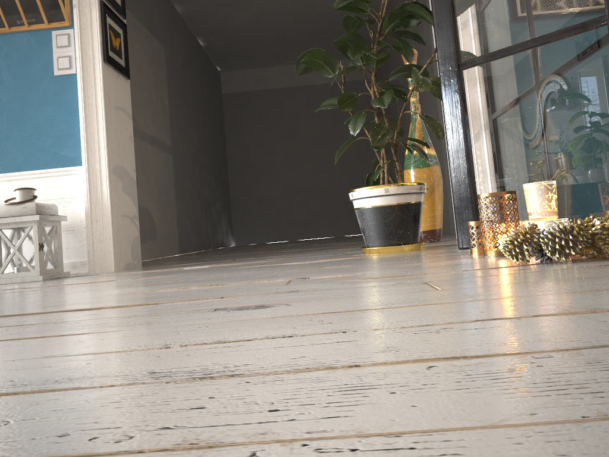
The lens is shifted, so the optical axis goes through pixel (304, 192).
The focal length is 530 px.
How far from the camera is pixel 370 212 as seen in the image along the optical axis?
7.57ft

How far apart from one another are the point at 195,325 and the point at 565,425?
0.57m

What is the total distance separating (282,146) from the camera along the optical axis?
353 inches

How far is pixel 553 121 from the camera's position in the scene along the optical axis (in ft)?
5.39

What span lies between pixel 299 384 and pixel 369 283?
28.8 inches

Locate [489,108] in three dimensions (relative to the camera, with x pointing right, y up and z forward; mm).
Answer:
(631, 287, 1799)

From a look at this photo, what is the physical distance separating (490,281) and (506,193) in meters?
0.59

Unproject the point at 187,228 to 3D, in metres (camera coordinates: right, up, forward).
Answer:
(-1.35, -0.41, 6.07)

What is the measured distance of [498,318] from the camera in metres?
0.62

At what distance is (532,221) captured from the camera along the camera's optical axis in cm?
140

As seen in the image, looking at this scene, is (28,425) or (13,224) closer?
(28,425)

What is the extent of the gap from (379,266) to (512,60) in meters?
0.81

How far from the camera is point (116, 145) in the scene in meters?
3.05

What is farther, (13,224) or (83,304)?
(13,224)

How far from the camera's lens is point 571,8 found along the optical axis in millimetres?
1601

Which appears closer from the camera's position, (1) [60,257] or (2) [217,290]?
(2) [217,290]

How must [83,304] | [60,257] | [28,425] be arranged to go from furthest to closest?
[60,257] → [83,304] → [28,425]

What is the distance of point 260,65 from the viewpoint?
891cm

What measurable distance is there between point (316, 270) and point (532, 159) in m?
0.78

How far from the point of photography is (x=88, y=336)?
768 millimetres

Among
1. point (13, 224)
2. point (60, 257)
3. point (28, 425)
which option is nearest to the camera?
point (28, 425)

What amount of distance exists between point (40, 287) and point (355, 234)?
23.0 feet

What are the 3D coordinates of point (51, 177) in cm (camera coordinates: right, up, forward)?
(-141, 9, 294)
